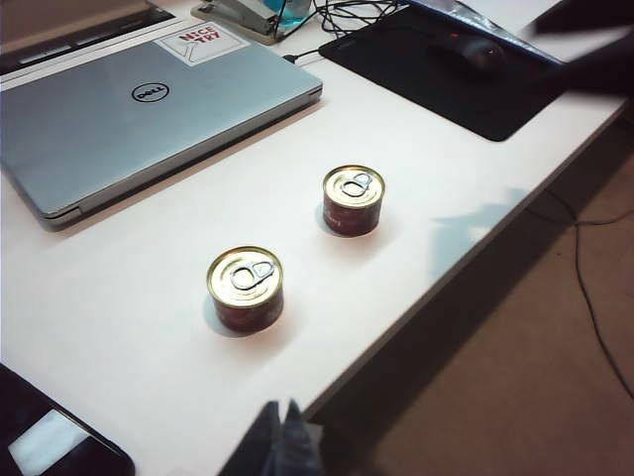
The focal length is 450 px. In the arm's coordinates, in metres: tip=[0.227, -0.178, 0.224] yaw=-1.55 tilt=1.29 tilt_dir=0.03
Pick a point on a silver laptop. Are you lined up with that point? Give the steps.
Silver laptop: pixel (109, 124)
Where the gripper would land if lowered vertically: below the image
Offset right in the image ≈ -0.217 m
Offset up in the image ≈ 0.365 m
Image right, in the arm's axes = (cos(yaw), sin(yaw)) = (cos(-1.55), sin(-1.55)) = (0.021, -1.000)
Image up, in the arm's axes = (-sin(yaw), cos(yaw)) = (1.000, 0.021)
Move = offset right × image right + offset up × image up = -0.217 × (0.021, -1.000) + 0.365 × (1.000, 0.021) = (0.360, 0.225) m
Goal = tip + move = (0.227, -0.178) + (0.360, 0.225) = (0.587, 0.047) m
Distance to move = √(0.360² + 0.225²) = 0.425 m
Lined up (within 0.02 m)? 0.425 ≥ 0.02, so no
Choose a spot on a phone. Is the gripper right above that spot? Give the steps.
Phone: pixel (45, 440)
Where the gripper would land if lowered vertically: below the image
Offset right in the image ≈ -0.163 m
Offset up in the image ≈ 0.063 m
Image right, in the arm's axes = (cos(yaw), sin(yaw)) = (cos(-1.55), sin(-1.55)) = (0.021, -1.000)
Image up, in the arm's axes = (-sin(yaw), cos(yaw)) = (1.000, 0.021)
Move = offset right × image right + offset up × image up = -0.163 × (0.021, -1.000) + 0.063 × (1.000, 0.021) = (0.060, 0.164) m
Goal = tip + move = (0.227, -0.178) + (0.060, 0.164) = (0.287, -0.014) m
Distance to move = √(0.060² + 0.164²) = 0.175 m
Lined up (within 0.02 m)? 0.175 ≥ 0.02, so no
